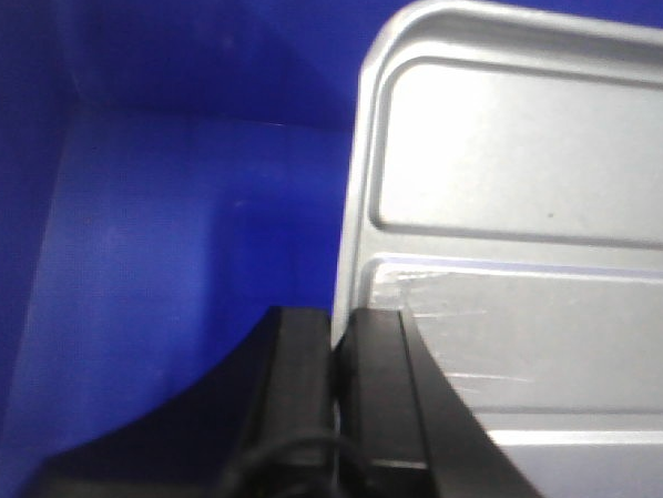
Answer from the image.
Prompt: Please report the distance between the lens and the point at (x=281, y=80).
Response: Approximately 31.4 cm.

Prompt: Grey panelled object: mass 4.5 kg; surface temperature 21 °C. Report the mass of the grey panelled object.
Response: The grey panelled object has a mass of 4.5 kg.

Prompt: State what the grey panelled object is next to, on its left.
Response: a blue surface

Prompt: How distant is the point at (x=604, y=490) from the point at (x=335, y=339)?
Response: Around 9.7 cm.

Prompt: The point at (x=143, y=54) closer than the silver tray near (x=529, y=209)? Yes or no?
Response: no

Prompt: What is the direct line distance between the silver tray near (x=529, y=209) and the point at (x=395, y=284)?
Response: Estimated: 4.2 cm.

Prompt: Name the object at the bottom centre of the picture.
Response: a dark gripper

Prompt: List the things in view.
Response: A blue bin-like surface, a silver-grey panel with recessed sections, and a dark gripper are in view.

